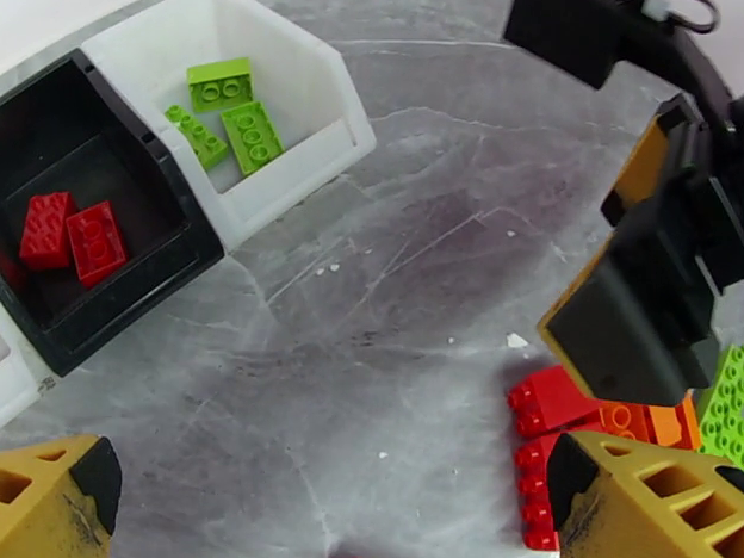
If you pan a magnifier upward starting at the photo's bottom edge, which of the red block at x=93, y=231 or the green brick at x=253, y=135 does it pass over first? the red block
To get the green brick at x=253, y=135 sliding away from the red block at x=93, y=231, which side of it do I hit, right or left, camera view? left
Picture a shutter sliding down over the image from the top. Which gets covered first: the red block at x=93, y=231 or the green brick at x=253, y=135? the green brick
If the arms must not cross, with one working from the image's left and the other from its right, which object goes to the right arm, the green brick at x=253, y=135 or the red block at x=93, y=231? the green brick
